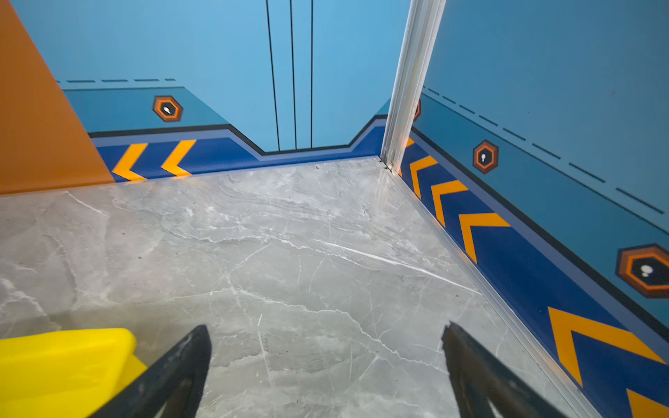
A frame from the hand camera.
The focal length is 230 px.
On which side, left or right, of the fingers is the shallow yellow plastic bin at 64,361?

left

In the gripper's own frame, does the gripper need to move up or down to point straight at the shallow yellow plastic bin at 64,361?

down

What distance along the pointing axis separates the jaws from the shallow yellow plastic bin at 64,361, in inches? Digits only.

1.8

